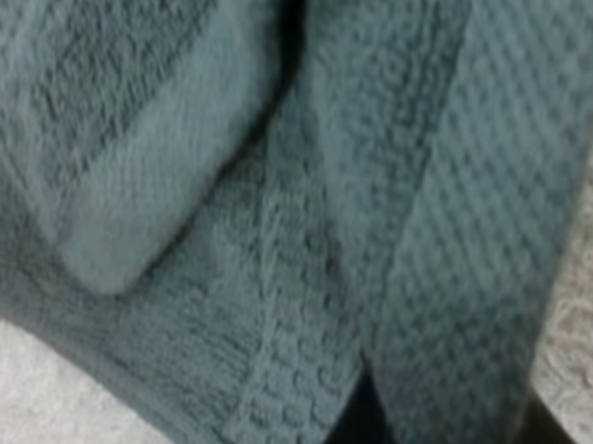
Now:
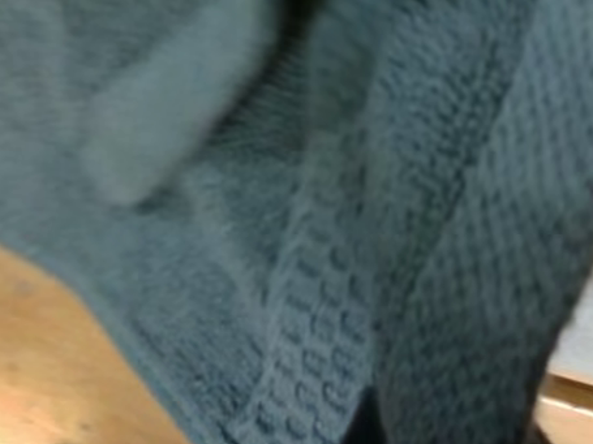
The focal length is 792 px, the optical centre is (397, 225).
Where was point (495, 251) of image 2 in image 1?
moved
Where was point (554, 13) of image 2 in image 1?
moved
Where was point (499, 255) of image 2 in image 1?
moved
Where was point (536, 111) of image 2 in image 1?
moved
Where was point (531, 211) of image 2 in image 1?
moved
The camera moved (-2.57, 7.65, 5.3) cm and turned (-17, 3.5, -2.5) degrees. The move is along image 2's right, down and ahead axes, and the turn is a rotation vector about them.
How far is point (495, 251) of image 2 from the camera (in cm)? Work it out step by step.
In image 1: it moved, so can't triangulate
Depth ≈ 8.2 cm
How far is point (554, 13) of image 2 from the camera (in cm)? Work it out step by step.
In image 1: it moved, so can't triangulate
Depth ≈ 8.0 cm
